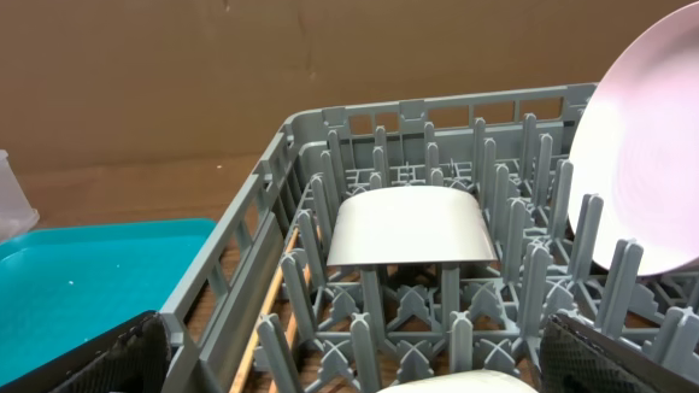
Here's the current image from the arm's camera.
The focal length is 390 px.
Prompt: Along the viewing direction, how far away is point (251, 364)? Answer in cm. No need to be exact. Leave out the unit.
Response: 28

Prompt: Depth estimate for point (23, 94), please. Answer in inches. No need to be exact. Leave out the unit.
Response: 26

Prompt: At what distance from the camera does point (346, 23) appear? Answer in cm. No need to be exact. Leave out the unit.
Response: 53

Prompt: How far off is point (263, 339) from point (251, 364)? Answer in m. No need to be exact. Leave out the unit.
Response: 0.08

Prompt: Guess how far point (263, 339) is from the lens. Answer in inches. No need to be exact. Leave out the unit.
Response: 8

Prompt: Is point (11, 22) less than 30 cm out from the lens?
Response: no

